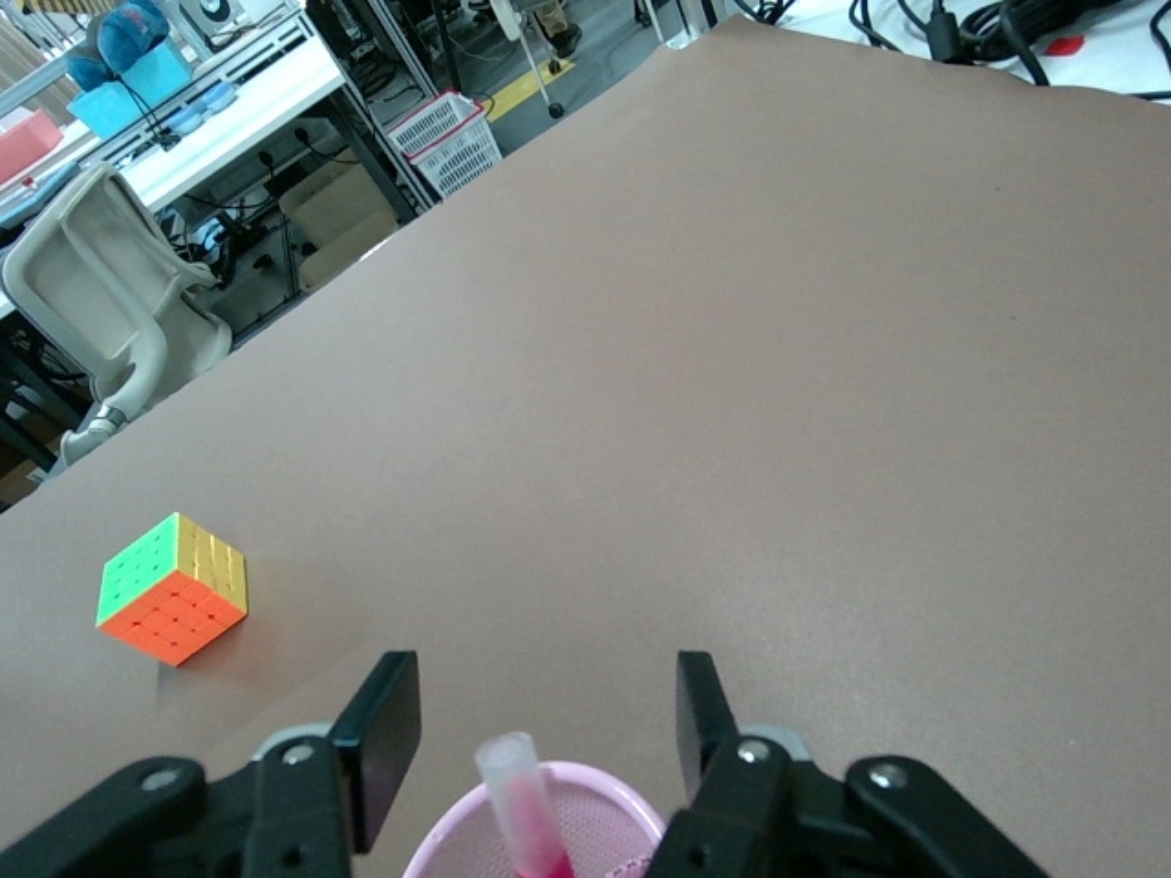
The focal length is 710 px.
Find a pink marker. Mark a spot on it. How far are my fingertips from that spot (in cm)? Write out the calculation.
Where the fingertips would meet: pixel (545, 715), depth ≈ 16.4 cm
Pink marker: pixel (505, 760), depth ≈ 18.1 cm
Forward = object depth - fingertip depth = 18.1 - 16.4 = 1.7 cm
Right of the fingertips ≈ -1.1 cm
Down from the fingertips ≈ 1.8 cm
Distance = sqrt(forward^2 + right^2 + down^2) = sqrt(1.7^2 + (-1.1)^2 + 1.8^2) = 2.7 cm
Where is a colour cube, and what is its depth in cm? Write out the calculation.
Position in the image: (172, 586)
Edges: (133, 542), (208, 641)
Span in pixels = sqrt((208 - 133)^2 + (641 - 542)^2) = 124 px
True span ≈ 8.1 cm
Depth = focal length * true span / span in pixels = 710 * 8.1 / 124 = 46.4 cm
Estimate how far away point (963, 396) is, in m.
0.329
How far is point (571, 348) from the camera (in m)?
0.488
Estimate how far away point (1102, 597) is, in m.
0.252
